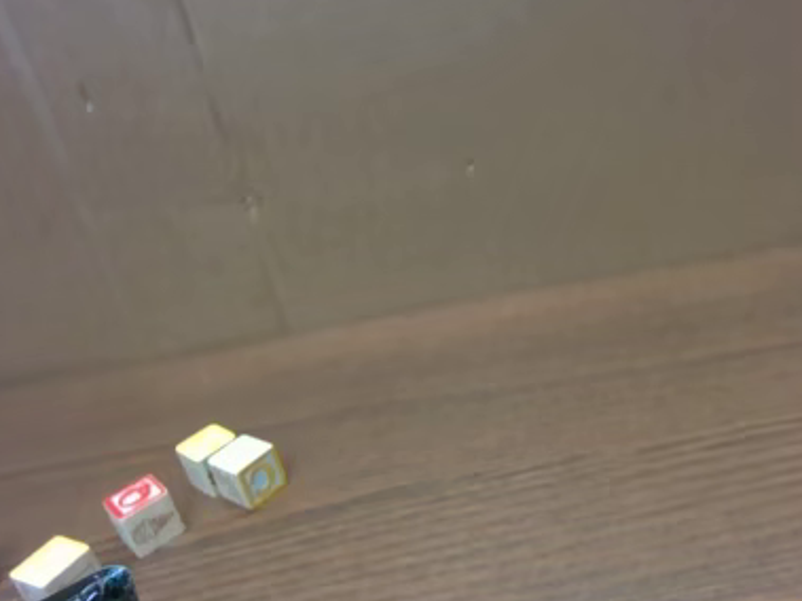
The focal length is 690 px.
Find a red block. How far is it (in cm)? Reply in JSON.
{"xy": [142, 511], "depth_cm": 38.8}
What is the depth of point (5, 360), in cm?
65.2
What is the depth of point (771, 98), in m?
0.564
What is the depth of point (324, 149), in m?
0.570
